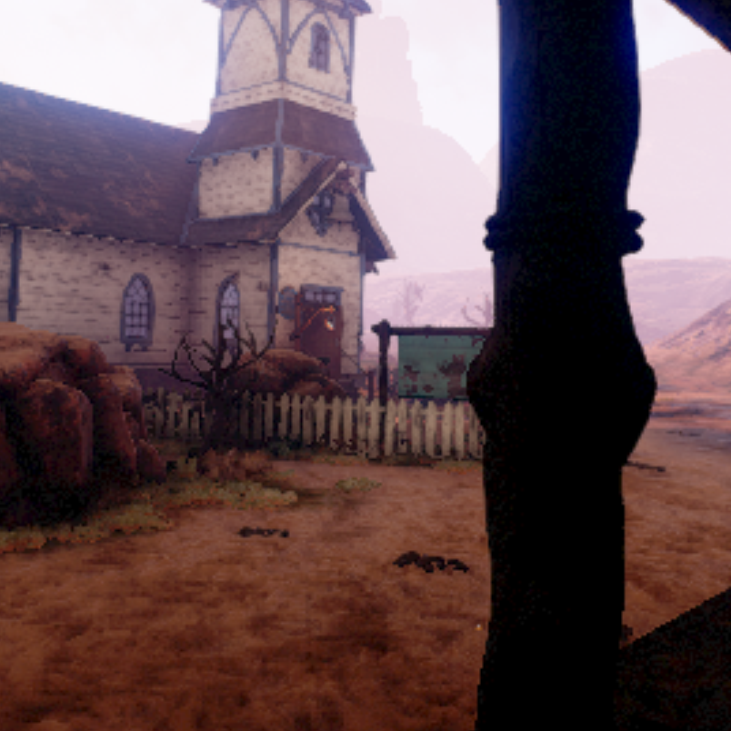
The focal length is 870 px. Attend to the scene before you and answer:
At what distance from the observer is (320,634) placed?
238 inches

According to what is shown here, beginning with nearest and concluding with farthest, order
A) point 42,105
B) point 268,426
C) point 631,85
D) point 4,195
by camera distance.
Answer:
point 631,85 → point 268,426 → point 4,195 → point 42,105

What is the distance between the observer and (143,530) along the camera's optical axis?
8.97 m

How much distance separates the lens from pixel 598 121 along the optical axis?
1.68 m

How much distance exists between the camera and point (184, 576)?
729 centimetres

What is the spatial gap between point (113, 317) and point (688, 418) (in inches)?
702

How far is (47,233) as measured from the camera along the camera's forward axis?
82.6 feet

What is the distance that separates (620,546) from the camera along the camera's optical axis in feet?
5.82

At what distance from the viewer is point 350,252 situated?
94.6 ft

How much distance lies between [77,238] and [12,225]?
230 centimetres

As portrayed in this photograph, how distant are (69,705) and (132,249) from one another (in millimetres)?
23779

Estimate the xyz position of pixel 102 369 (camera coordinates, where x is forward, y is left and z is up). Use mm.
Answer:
(11095, 3277, 0)

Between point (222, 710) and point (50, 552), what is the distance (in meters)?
3.93

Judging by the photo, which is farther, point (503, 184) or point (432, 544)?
point (432, 544)

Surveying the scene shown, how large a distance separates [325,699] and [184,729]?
2.66ft

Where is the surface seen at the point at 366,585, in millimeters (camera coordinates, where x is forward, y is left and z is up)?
(7254, -20, -1733)

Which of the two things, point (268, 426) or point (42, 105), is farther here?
point (42, 105)

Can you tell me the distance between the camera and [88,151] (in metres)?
28.9

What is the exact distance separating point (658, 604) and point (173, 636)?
3665mm

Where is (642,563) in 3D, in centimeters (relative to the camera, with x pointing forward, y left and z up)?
(814, -255, -178)

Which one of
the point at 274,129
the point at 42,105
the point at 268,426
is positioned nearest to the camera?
the point at 268,426

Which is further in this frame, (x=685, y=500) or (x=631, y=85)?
(x=685, y=500)

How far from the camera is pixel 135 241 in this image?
87.8ft
